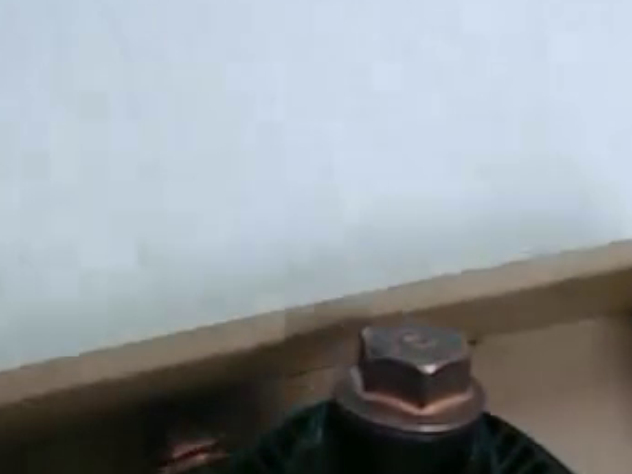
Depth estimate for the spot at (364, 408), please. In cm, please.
11.5cm, roughly.
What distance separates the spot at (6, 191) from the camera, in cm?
Roughly 17.8cm.
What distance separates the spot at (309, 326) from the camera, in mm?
Close to 127mm.
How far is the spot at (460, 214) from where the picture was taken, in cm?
Approximately 18.1cm.
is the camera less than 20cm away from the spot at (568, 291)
yes
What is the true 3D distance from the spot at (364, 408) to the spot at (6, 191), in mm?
I get 99mm.
